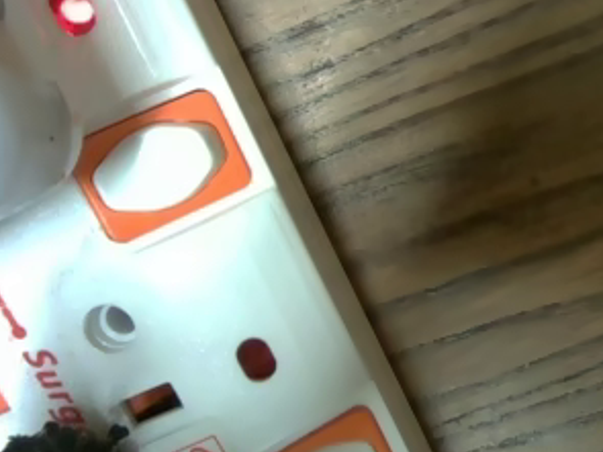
[request] Which of the spot at pixel (471,133) or the spot at pixel (13,148) is the shorter distance from the camera?
A: the spot at pixel (13,148) B: the spot at pixel (471,133)
[reply] A
[request] Estimate the distance between the camera and the spot at pixel (289,166).
A: 5.7 cm B: 11.3 cm C: 44.2 cm D: 22.3 cm
[reply] B
[request] Estimate depth: the spot at pixel (432,360).
A: 25.1 cm B: 6.1 cm C: 12.3 cm
[reply] C
[request] How much distance separates the camera from the spot at pixel (123,412)?
A: 10.5 cm B: 45.0 cm C: 27.7 cm D: 17.1 cm
[reply] A
[request] Under 5 cm from the camera, the spot at pixel (571,395)?
A: No B: Yes
[reply] A
